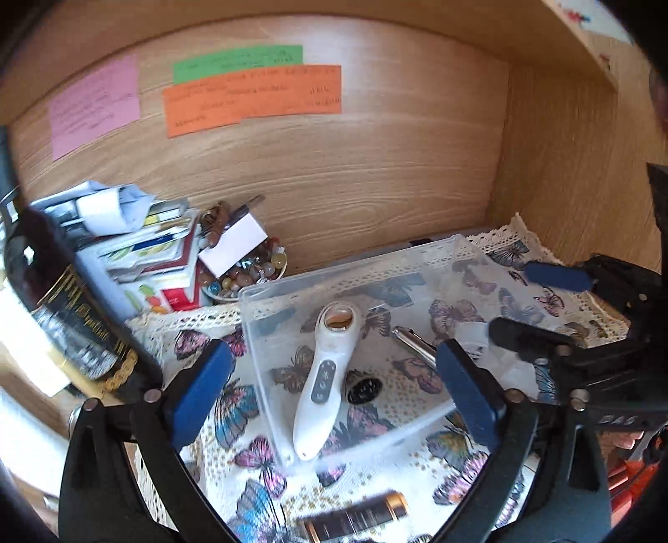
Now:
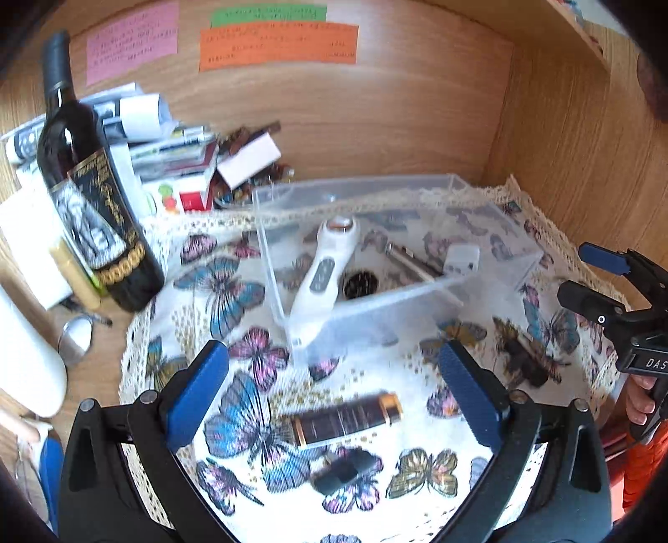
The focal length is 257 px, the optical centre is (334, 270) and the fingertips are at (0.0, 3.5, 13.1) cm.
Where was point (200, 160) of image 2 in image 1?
[177, 258]
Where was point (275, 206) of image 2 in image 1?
[266, 296]
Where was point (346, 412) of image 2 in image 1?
[355, 515]
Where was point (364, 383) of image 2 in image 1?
[371, 485]
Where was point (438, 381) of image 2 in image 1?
[444, 472]
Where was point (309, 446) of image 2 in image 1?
[322, 541]
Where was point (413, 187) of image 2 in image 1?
[415, 248]
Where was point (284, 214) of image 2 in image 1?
[277, 302]
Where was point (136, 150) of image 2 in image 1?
[108, 244]
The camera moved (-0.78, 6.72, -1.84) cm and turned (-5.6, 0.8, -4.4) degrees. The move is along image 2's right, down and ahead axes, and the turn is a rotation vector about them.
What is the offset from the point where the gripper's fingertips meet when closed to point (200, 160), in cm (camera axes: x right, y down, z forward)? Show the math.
In image 1: (177, 258)
Lens distortion: too large to triangulate
Depth by eye ≈ 21.4 cm
Right of the camera ≈ -13.4 cm
Down from the camera ≈ -11.0 cm
Offset = (right, down, depth) - fingertips = (-13.4, -11.0, 21.4) - (0.0, 3.5, 13.1) = (-13.4, -14.5, 8.3) cm
Between the fingers? no
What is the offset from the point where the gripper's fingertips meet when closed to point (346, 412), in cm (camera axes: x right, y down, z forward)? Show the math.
In image 1: (355, 515)
Lens distortion: too large to triangulate
Depth by eye ≈ 15.6 cm
Right of the camera ≈ 0.8 cm
Down from the camera ≈ 9.7 cm
Offset = (right, down, depth) - fingertips = (0.8, 9.7, 15.6) - (0.0, 3.5, 13.1) = (0.8, 6.2, 2.5) cm
Between the fingers? no
